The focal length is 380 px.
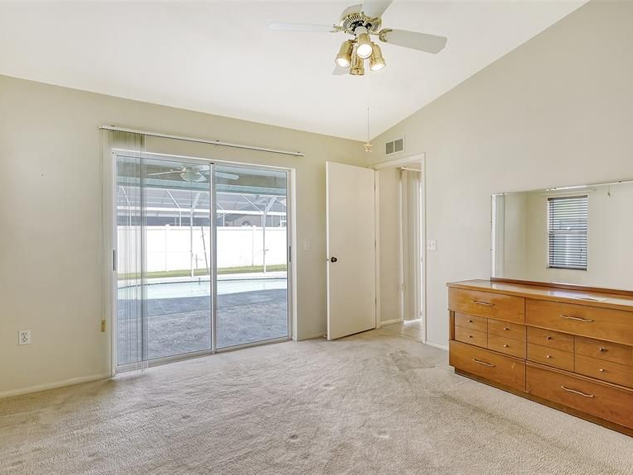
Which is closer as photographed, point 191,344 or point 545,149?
point 545,149

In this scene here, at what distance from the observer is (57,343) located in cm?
319

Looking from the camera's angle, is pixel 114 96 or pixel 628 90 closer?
pixel 628 90

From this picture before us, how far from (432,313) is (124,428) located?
2985mm

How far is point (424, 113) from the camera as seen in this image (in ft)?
13.5

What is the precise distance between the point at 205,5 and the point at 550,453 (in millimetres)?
3420

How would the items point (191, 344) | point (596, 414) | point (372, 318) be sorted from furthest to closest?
point (372, 318) > point (191, 344) > point (596, 414)

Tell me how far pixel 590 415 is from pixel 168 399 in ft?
9.64

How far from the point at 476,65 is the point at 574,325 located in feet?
7.88

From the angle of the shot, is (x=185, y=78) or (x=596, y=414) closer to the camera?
(x=596, y=414)

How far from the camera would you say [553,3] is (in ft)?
9.00

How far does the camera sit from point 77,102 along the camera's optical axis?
3235 millimetres

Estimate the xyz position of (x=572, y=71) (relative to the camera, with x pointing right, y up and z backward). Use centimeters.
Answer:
(201, 130, -288)

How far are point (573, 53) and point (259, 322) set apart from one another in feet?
12.7

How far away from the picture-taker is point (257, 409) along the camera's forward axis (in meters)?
2.70

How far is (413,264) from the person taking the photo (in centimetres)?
526

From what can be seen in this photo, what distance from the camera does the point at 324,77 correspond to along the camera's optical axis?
134 inches

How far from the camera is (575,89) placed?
287 centimetres

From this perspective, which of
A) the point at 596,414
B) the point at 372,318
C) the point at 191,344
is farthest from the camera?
the point at 372,318

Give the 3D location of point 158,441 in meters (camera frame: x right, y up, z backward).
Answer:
(-0.95, -1.23, -2.32)

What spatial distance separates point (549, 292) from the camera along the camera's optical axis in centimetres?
273

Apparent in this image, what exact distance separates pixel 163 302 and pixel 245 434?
1.86 m

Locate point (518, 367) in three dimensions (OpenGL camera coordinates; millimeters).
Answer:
(1521, -973, -2779)
